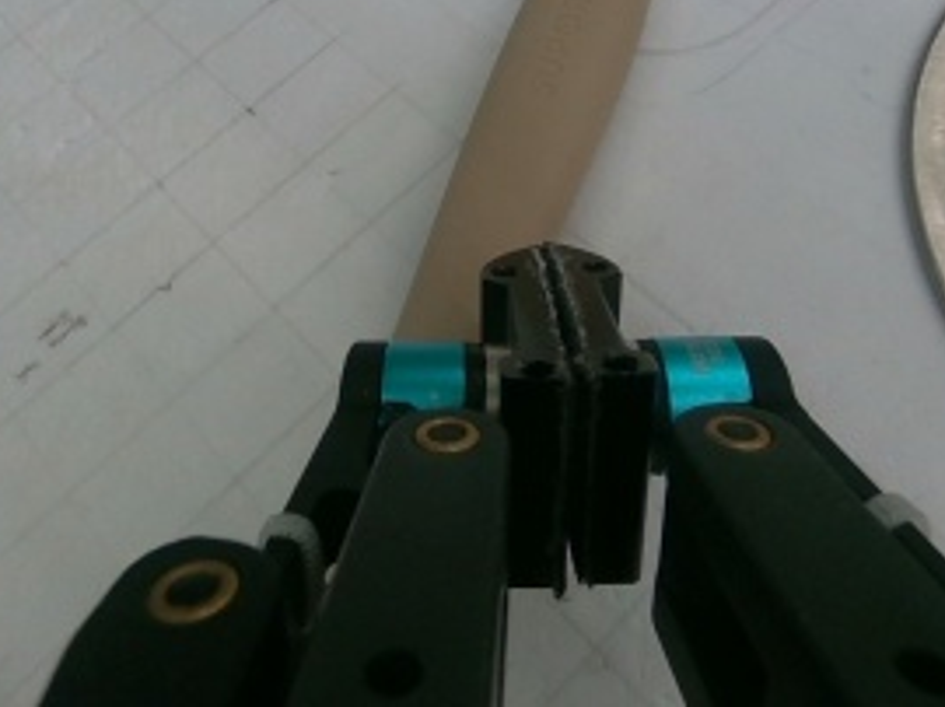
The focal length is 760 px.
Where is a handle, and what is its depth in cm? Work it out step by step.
Position in the image: (565, 54)
Edge pixels: (479, 102), (592, 150)
Span in pixels = √((592 − 479)² + (150 − 102)²) = 123 px
Physical span ≈ 2.2 cm
Distance from the camera = focal length × physical span ÷ span in pixels = 760 × 2.2 ÷ 123 = 13.6 cm
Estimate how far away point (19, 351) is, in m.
0.14
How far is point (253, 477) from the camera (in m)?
0.12
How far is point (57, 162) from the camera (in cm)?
15.5
